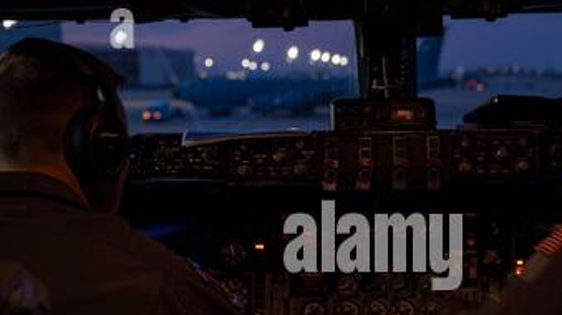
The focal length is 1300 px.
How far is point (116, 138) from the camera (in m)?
1.88
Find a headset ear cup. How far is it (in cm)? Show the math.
Position in the image: (78, 145)
Edge pixels: (80, 110), (82, 183)
Apparent size = √((82 - 80)² + (183 - 110)²) = 73 px
True size ≈ 10.3 cm
Depth = focal length × true size / apparent size = 1300 × 10.3 / 73 = 183.4 cm
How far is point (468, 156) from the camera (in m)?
2.62
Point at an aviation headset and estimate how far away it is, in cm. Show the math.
Position in the image: (90, 120)
Edge pixels: (52, 42), (113, 179)
Apparent size = √((113 - 52)² + (179 - 42)²) = 150 px
True size ≈ 21.5 cm
Depth = focal length × true size / apparent size = 1300 × 21.5 / 150 = 186.3 cm
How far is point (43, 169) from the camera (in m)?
1.82
